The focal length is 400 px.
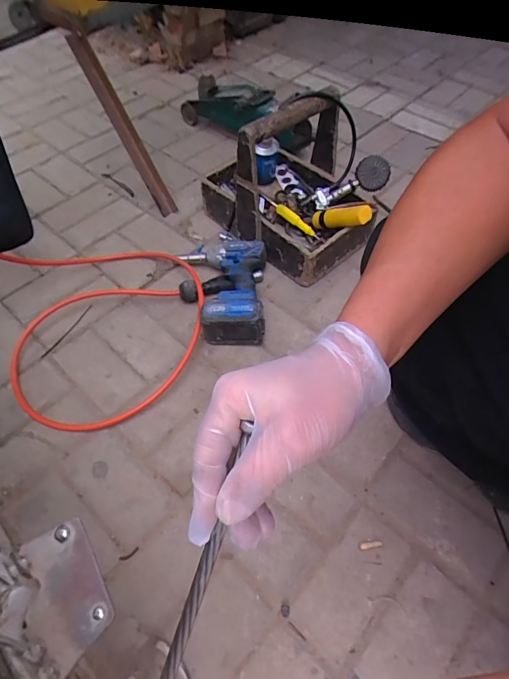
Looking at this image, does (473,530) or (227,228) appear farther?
(227,228)

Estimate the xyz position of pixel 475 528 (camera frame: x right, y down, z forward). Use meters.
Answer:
(0.325, 0.279, 0.587)

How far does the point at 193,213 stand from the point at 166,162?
8.74 inches

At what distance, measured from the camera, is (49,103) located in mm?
1262

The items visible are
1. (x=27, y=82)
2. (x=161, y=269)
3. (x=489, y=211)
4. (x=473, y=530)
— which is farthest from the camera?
(x=27, y=82)

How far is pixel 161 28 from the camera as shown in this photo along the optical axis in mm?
1354

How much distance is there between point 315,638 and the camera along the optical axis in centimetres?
51.6

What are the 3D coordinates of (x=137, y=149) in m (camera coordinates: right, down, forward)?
(-0.260, -0.423, 0.887)

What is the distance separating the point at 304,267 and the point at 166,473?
1.500 ft

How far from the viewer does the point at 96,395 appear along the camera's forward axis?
2.333 feet

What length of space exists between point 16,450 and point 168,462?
0.252m

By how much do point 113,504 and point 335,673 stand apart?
37.3 cm

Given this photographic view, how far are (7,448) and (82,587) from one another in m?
0.414

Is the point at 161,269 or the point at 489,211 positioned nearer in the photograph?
the point at 489,211

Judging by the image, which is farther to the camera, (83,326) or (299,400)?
(83,326)

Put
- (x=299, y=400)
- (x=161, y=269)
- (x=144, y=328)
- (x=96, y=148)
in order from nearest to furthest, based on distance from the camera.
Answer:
(x=299, y=400)
(x=144, y=328)
(x=161, y=269)
(x=96, y=148)

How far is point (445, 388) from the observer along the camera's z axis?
40.4 centimetres

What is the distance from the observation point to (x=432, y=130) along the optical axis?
1153 millimetres

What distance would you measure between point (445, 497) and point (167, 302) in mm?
600

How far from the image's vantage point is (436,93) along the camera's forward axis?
47.42 inches

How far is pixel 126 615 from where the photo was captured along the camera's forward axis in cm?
52.7

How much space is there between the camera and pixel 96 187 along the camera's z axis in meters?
1.031

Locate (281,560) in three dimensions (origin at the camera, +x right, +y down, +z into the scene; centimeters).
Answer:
(3.8, 31.1, 56.2)
